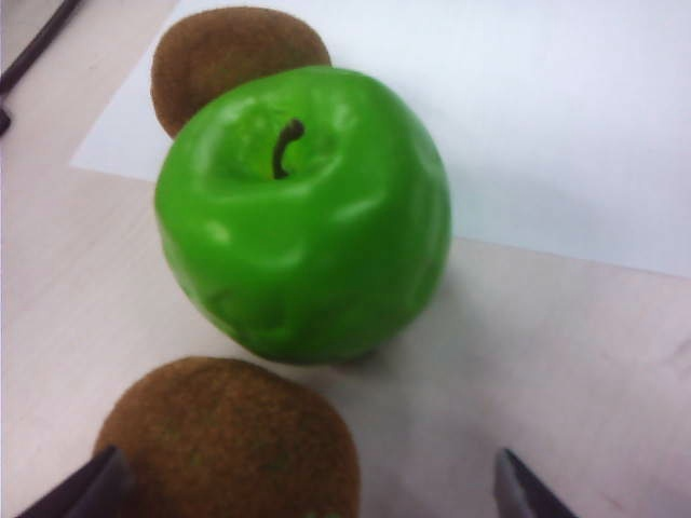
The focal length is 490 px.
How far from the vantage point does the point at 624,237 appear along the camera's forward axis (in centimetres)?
15.8

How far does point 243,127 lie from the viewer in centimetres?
11.9

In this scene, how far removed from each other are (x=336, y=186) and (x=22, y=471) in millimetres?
154

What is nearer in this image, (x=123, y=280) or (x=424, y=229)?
(x=424, y=229)

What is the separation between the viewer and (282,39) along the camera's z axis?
0.570 feet

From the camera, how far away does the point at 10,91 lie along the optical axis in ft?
0.914

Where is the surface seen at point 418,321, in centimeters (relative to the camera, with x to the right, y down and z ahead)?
(2.1, 2.0, 16.0)

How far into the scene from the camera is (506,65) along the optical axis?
20.2 centimetres

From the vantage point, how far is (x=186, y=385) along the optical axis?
0.112 m

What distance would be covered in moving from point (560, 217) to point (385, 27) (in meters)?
0.126

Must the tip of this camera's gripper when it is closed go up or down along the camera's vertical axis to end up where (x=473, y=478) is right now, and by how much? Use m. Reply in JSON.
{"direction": "down", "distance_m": 0.022}

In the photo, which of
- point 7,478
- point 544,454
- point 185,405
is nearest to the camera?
point 185,405

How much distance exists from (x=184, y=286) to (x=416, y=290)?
0.193 feet

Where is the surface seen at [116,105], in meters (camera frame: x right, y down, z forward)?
(-0.121, -0.078, 0.249)

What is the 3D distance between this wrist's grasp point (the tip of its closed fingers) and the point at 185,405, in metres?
0.031

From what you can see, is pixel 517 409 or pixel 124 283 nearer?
pixel 517 409

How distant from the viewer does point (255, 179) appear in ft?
0.373

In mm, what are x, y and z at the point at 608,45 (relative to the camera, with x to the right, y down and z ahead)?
(100, -85, 195)

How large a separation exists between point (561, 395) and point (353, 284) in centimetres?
7.6

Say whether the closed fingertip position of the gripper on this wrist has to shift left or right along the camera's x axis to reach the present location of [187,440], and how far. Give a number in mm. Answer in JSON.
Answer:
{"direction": "left", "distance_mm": 25}

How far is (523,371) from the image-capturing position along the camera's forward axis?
0.146m

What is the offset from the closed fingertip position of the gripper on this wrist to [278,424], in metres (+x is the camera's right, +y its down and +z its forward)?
(-0.007, -0.003, 0.011)

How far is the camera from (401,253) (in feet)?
0.366

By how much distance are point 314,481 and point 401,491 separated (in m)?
0.047

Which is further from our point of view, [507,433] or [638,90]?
[638,90]

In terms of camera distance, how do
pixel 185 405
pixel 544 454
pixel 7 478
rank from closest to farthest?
pixel 185 405, pixel 544 454, pixel 7 478

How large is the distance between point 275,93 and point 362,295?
0.055 m
